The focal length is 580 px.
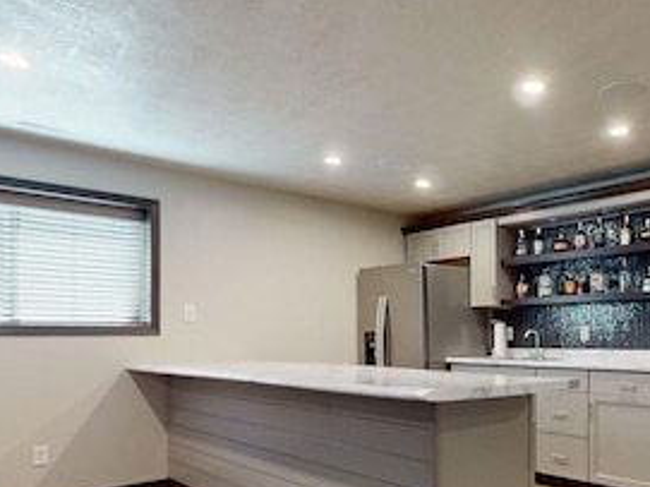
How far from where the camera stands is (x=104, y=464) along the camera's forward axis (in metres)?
4.43

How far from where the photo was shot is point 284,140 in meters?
4.06

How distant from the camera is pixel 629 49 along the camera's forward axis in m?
2.46

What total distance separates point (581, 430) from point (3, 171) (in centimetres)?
414

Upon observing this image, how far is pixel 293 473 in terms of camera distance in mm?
3106

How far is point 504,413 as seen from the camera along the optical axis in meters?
2.44

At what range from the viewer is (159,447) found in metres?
4.64

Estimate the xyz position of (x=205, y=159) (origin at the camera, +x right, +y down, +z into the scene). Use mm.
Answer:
(-748, -540, 4621)

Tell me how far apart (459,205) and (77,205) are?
3.11 metres

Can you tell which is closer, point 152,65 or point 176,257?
point 152,65

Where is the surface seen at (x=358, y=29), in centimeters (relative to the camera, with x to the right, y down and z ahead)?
(18, -85, 260)

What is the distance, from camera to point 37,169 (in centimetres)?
455

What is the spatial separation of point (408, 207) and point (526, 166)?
1702mm

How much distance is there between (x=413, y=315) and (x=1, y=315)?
2.83 m

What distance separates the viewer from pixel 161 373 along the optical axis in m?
4.31

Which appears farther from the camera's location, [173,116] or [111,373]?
[111,373]

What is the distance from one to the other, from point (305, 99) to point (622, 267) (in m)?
2.75

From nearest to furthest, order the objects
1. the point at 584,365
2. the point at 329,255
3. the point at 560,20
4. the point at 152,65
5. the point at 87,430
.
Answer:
the point at 560,20
the point at 152,65
the point at 584,365
the point at 87,430
the point at 329,255

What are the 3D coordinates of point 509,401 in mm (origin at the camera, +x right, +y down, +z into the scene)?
(838, 717, 2464)

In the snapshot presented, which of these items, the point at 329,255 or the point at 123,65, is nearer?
the point at 123,65

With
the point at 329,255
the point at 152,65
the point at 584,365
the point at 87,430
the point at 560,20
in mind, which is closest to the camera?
the point at 560,20

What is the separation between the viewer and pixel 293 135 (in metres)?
3.95

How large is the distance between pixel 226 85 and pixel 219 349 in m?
2.38
